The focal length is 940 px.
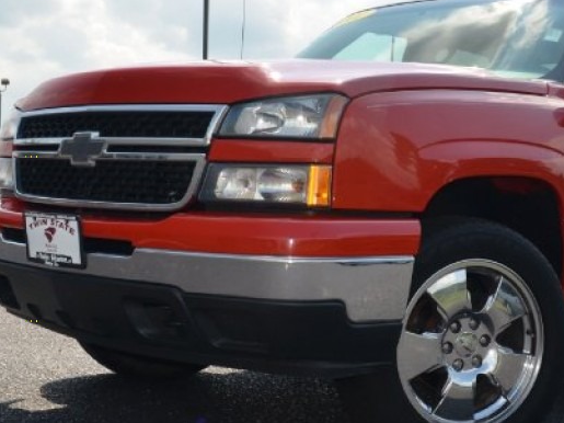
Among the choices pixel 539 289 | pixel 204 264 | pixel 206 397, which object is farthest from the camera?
pixel 206 397

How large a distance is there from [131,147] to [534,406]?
163 cm

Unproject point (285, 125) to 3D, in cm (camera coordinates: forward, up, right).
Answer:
(277, 25, 1)

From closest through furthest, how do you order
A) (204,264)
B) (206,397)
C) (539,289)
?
1. (204,264)
2. (539,289)
3. (206,397)

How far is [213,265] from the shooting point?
2.68 metres

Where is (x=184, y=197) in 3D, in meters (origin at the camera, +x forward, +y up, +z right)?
(2.86, 0.04, -0.29)

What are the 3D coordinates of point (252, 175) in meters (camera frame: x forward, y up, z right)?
(2.77, 0.10, -0.09)

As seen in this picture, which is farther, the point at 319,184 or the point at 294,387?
the point at 294,387

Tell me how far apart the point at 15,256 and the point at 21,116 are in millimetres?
610

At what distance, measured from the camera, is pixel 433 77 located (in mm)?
3026

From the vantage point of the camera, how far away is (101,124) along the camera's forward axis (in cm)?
318

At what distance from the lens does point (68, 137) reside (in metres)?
3.29

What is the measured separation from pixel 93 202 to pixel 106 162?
5.3 inches

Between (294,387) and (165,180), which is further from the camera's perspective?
(294,387)

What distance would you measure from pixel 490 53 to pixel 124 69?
5.15ft

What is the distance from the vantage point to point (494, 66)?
12.4 feet

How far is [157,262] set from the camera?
2.79 m

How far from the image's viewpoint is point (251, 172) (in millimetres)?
2770

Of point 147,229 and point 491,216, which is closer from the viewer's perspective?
point 147,229

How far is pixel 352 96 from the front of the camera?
278cm

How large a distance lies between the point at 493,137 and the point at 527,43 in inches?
34.0

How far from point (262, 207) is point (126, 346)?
67 centimetres

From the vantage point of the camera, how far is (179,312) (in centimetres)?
277
